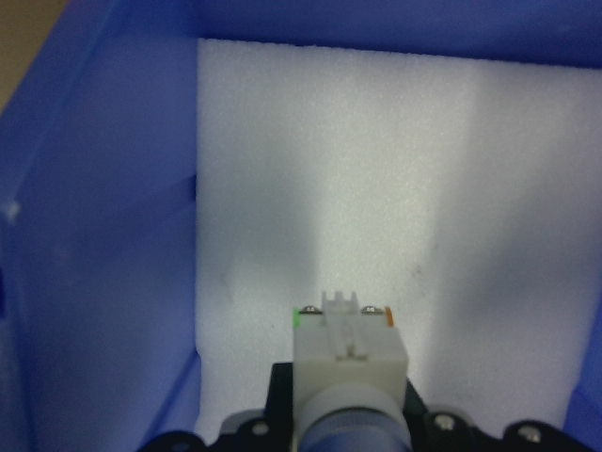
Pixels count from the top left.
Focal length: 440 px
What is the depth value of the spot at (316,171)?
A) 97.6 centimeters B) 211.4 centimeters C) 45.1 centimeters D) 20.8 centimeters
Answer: D)
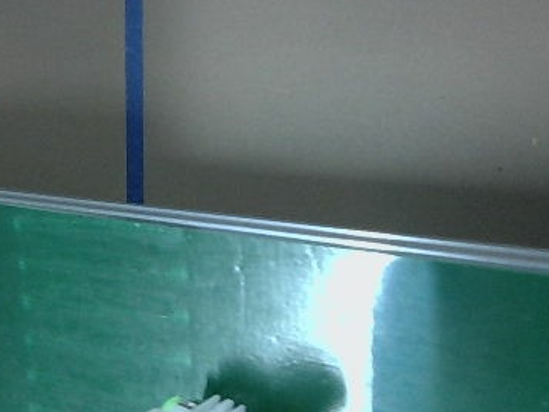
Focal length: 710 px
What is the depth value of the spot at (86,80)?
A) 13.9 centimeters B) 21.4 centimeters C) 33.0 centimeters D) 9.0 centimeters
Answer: C)
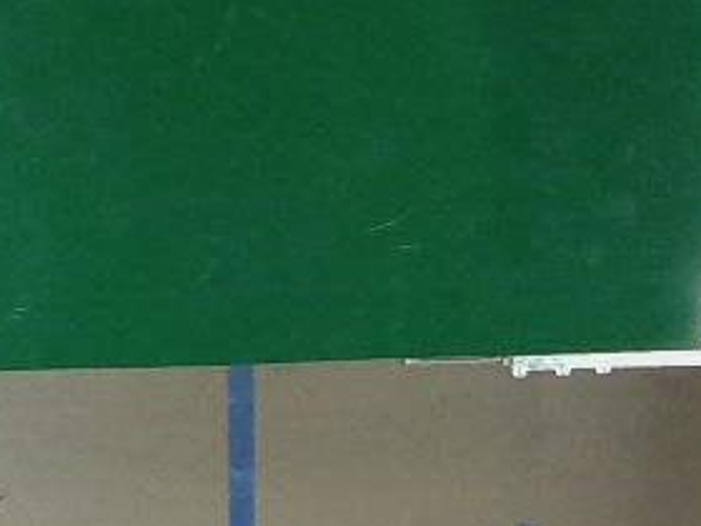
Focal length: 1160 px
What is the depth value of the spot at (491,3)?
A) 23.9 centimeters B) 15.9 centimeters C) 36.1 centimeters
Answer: C)
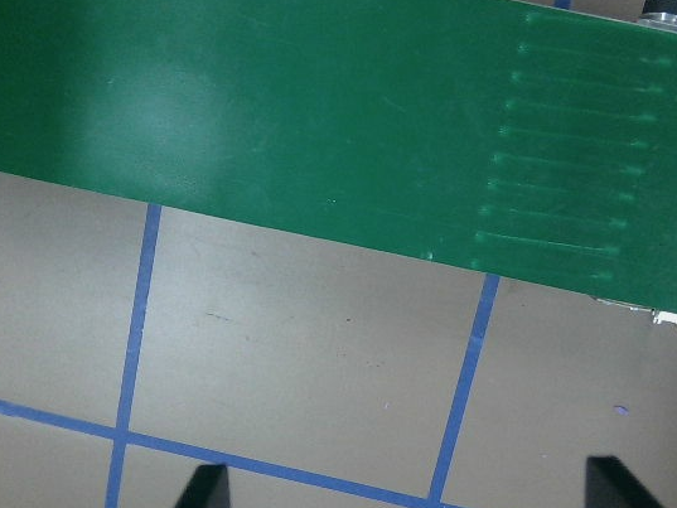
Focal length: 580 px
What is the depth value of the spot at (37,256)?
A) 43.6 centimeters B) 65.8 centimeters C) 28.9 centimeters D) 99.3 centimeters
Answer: A)
